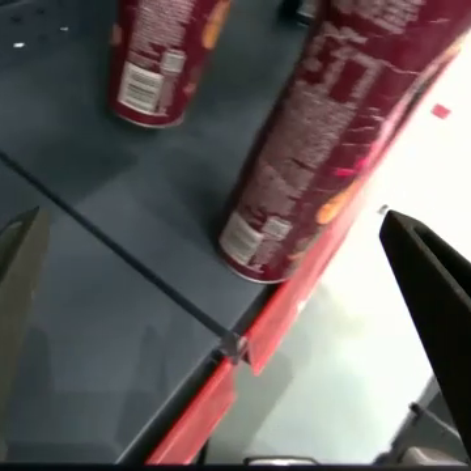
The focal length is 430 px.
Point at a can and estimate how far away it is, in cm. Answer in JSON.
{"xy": [382, 41], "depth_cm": 17.0}
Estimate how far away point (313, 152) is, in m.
0.214
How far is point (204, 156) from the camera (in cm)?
35.5
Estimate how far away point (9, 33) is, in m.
0.355
